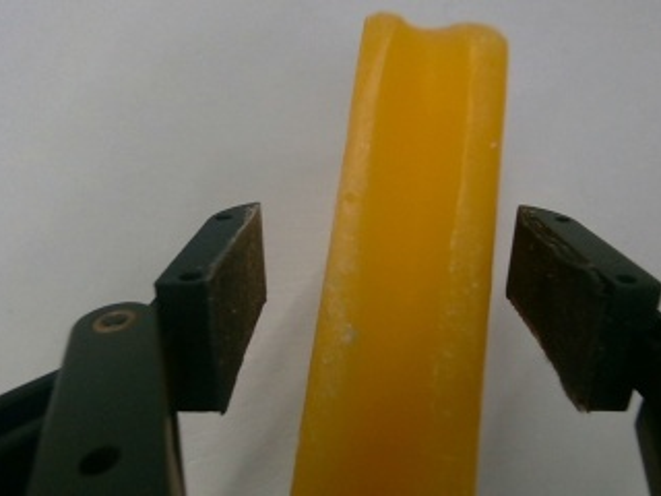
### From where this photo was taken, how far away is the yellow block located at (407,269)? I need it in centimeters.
8.0 cm

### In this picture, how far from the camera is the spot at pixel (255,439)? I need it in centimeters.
14.0 cm

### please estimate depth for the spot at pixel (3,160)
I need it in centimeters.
16.7 cm

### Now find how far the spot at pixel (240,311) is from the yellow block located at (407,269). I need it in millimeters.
35 mm

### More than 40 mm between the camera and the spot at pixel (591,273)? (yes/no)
Yes

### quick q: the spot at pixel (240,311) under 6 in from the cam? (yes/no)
Yes

